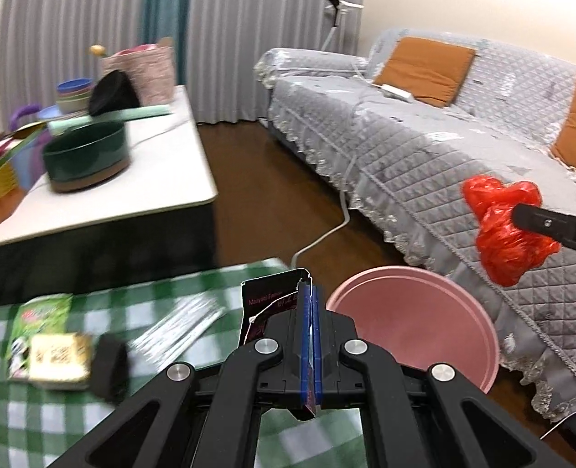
1. For the log: distance between the point at x=523, y=269 and the point at x=404, y=241?
(A) 23.6 inches
(B) 37.4 inches
(A)
2. Camera distance of the point at x=404, y=241?
(A) 29.4 inches
(B) 130.4 inches
(C) 62.0 inches
(D) 14.0 inches
(A)
3. If you stretched a string from the point at x=368, y=41 straight to the point at x=372, y=378, how long would it be?
(A) 199.7 inches
(B) 94.3 inches
(B)
4. which one is more distant the point at x=372, y=378 or the point at x=368, y=41
(A) the point at x=372, y=378
(B) the point at x=368, y=41
(B)
5. Which is nearer in depth, the point at x=198, y=75 or the point at x=122, y=59?
(A) the point at x=198, y=75
(B) the point at x=122, y=59
(B)
6. Depth estimate for the point at x=433, y=18, please.
(A) 10.6 inches
(B) 21.8 inches
(C) 44.9 inches
(C)
7. Find the depth of the point at x=523, y=269.
(A) 30.4 inches
(B) 14.0 inches
(C) 6.5 inches
(D) 3.0 inches
(C)
8. Between the point at x=433, y=18 and the point at x=122, y=59, how far is it?
(A) 32.4 inches
(B) 65.3 inches
(C) 131.8 inches
(D) 265.8 inches
(B)
